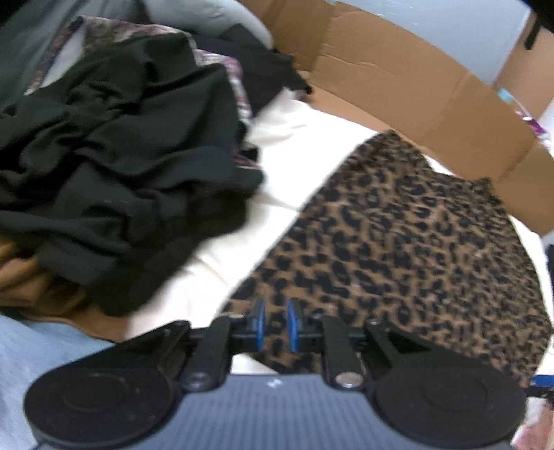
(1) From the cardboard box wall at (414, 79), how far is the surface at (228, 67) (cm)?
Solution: 39.6 cm
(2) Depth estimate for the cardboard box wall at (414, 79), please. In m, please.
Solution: 0.380 m
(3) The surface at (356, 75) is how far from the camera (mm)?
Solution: 452 mm
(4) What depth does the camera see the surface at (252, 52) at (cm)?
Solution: 27.2 cm
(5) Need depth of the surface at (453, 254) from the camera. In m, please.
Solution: 0.260 m
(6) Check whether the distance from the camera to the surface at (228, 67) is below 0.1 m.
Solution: no
